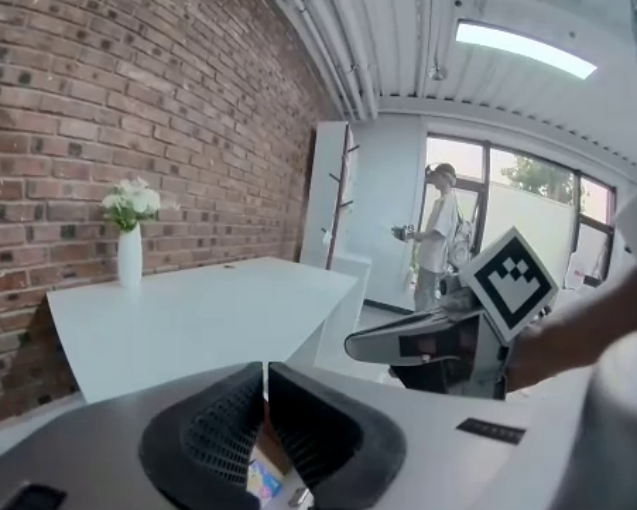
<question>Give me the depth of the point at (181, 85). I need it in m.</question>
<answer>0.579m</answer>
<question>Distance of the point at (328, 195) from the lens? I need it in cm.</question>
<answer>183.6cm</answer>
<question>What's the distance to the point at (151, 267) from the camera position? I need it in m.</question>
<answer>0.635m</answer>
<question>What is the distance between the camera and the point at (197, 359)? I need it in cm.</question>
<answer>31.4cm</answer>
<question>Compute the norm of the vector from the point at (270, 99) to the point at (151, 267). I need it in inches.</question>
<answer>47.4in</answer>
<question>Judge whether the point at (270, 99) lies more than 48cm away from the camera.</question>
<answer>yes</answer>
